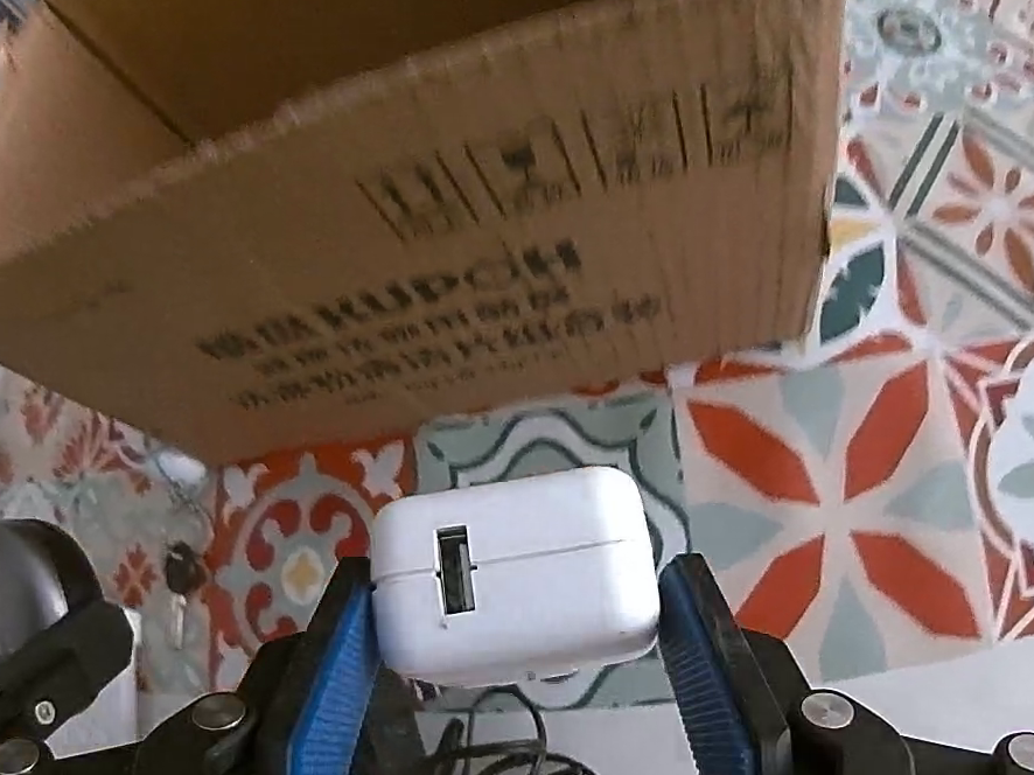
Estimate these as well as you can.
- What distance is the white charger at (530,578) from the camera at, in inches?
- Approx. 4.1 inches
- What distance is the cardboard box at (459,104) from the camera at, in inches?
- Approx. 4.4 inches
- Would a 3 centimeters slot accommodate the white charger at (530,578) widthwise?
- No
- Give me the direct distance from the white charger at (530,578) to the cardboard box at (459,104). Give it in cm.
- Approx. 7.6 centimeters
